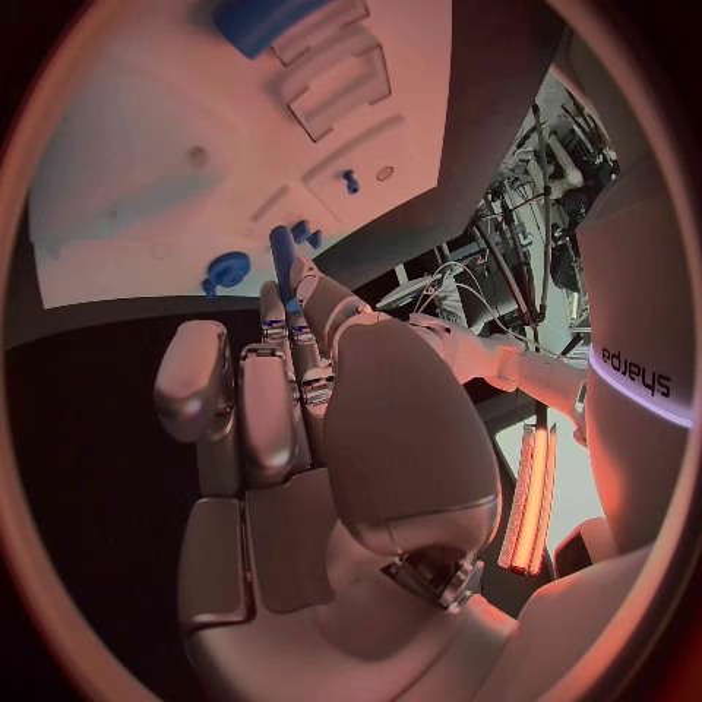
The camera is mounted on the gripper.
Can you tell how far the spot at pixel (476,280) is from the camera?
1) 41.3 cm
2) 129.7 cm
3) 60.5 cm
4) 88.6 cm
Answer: 2) 129.7 cm
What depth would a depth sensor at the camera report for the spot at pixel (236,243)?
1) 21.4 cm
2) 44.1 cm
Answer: 1) 21.4 cm
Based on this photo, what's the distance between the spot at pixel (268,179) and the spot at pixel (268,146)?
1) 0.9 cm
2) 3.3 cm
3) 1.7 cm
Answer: 2) 3.3 cm
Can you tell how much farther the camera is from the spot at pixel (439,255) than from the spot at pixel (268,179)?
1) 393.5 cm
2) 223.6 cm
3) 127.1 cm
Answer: 3) 127.1 cm
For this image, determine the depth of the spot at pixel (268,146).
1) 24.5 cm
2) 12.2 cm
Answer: 2) 12.2 cm
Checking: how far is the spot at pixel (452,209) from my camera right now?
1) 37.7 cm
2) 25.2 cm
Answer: 1) 37.7 cm
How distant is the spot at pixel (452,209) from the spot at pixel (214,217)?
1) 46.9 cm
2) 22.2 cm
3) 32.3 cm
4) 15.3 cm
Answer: 1) 46.9 cm
